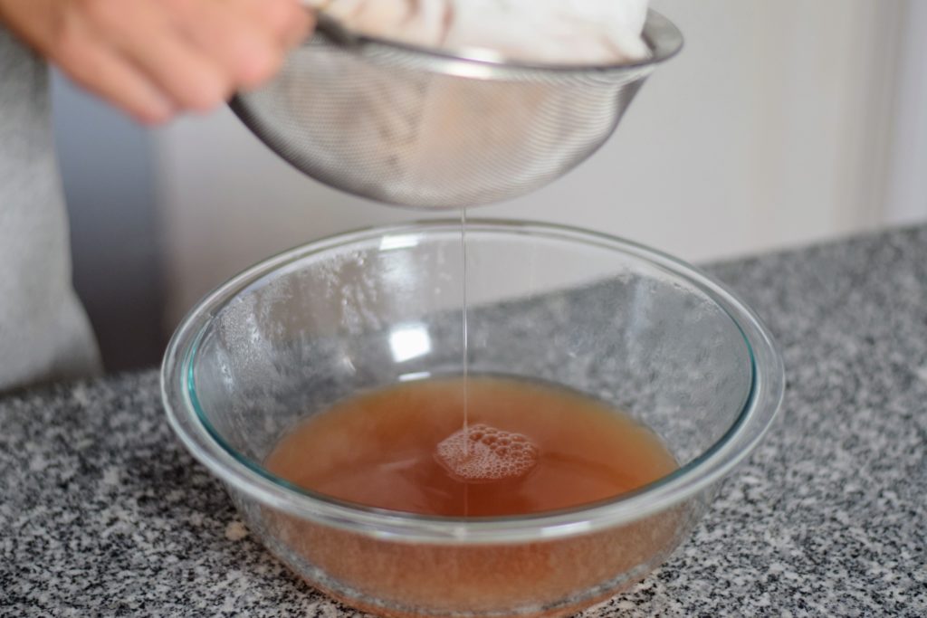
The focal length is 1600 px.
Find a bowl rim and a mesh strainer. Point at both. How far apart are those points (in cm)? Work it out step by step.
Bowl rim: pixel (475, 529), depth ≈ 60.1 cm
Mesh strainer: pixel (438, 115), depth ≈ 65.7 cm
Gap across the image ≈ 16.3 cm
Depth gap = 65.7 − 60.1 = 5.6 cm
Straight-line distance = √(gap across the image² + depth gap²) = √(16.3² + 5.6²) = 17.2 cm
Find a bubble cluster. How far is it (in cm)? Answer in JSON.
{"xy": [486, 454], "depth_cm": 74.1}
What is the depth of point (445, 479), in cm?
71.9
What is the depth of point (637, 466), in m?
0.735
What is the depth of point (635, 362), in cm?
81.9
